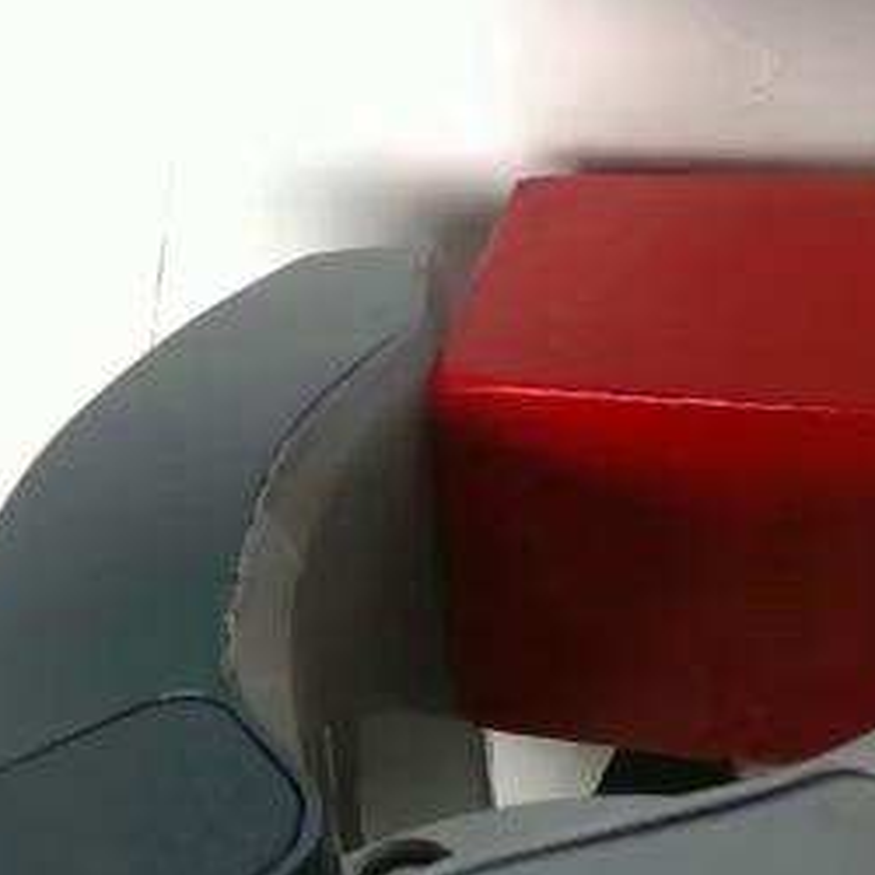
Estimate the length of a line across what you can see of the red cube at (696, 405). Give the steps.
Physical size ≈ 5.7 cm
Endpoints: (696, 166), (696, 754)
Apparent size = 754 - 166 = 588 px
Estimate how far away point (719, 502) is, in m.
0.106
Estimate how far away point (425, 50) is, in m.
0.151
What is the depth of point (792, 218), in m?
0.128
